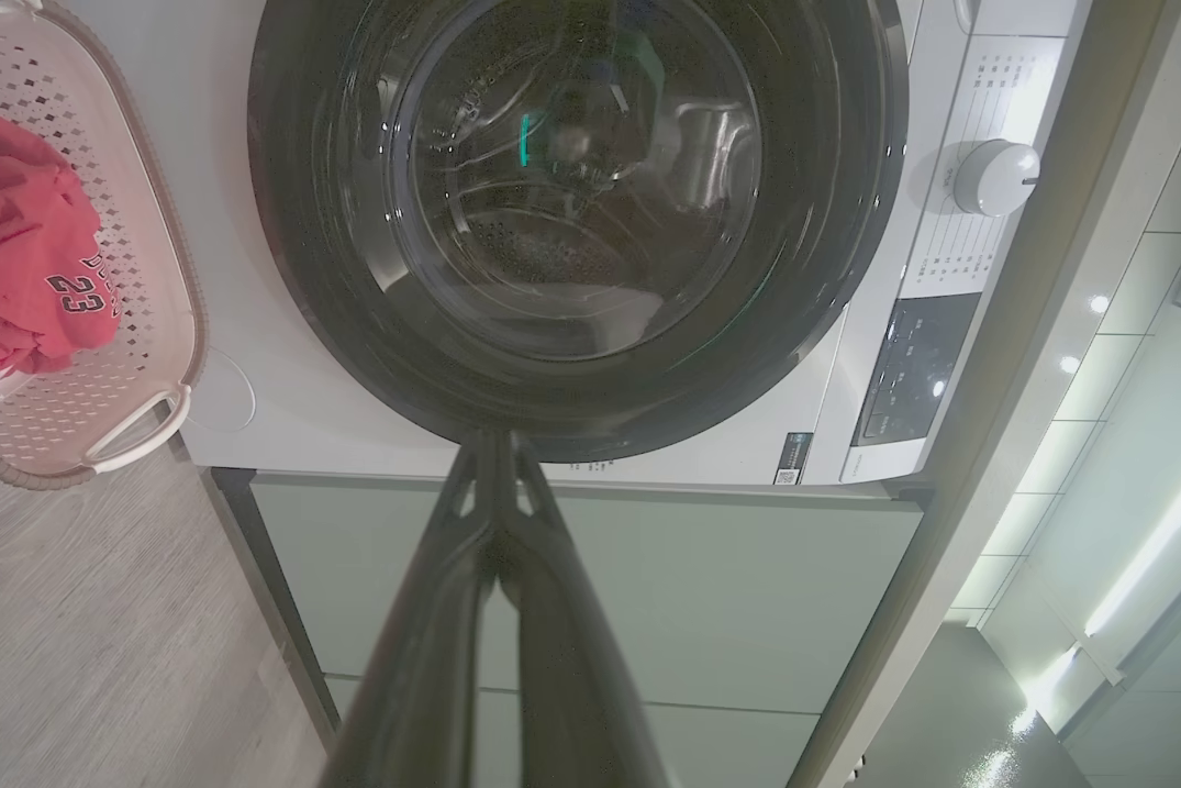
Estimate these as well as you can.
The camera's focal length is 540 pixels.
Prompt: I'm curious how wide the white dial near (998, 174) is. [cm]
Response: 6.0 centimetres

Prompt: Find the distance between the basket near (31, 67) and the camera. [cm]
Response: 37.0 centimetres

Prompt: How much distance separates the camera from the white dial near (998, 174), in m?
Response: 0.400 metres

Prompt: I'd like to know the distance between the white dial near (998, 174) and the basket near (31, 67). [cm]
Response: 73.1 centimetres

